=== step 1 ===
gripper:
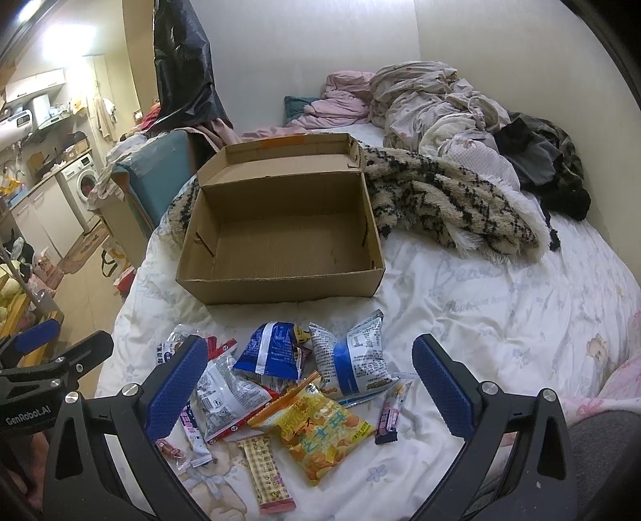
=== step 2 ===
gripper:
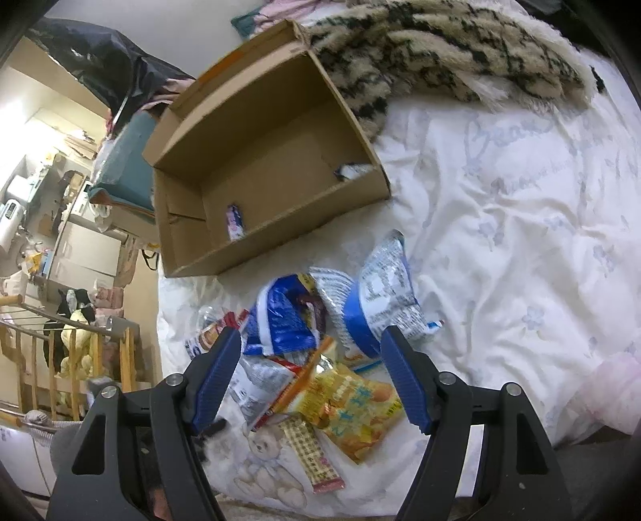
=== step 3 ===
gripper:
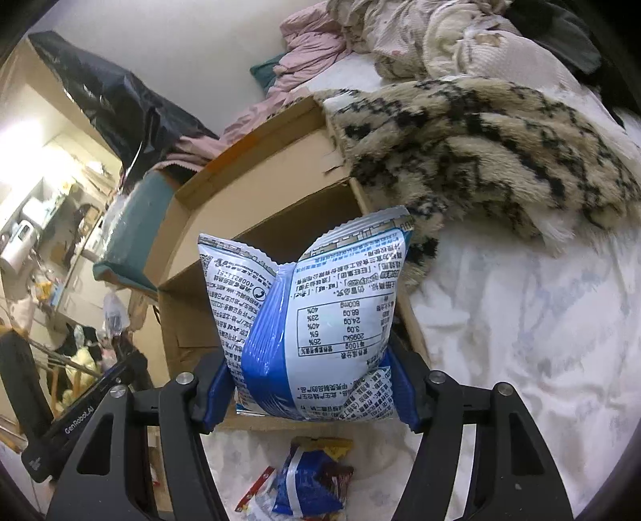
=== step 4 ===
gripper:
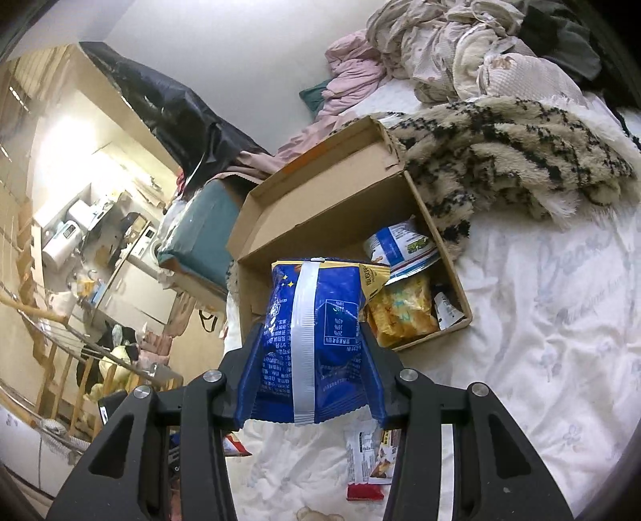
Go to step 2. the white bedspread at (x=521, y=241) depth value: 0.16 m.
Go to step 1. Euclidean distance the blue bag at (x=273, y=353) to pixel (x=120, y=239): 1.04 m.
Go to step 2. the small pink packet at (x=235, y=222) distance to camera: 0.34 m.
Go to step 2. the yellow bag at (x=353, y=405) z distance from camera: 0.17 m.
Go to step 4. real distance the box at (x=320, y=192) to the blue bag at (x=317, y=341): 0.29 m.
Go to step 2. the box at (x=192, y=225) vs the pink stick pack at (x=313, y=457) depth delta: 0.16 m.
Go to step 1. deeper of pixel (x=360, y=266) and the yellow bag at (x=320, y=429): Pixel (x=360, y=266).
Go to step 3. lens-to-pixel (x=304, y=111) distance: 0.29 m.
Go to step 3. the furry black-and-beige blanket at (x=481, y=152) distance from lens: 0.17 m.
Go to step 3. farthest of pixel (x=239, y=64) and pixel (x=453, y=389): Pixel (x=239, y=64).
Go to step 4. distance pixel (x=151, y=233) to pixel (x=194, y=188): 2.27 m.
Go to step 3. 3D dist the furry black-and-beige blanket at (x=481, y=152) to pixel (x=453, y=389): 0.22 m.
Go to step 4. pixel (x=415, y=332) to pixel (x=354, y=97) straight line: 1.27 m.
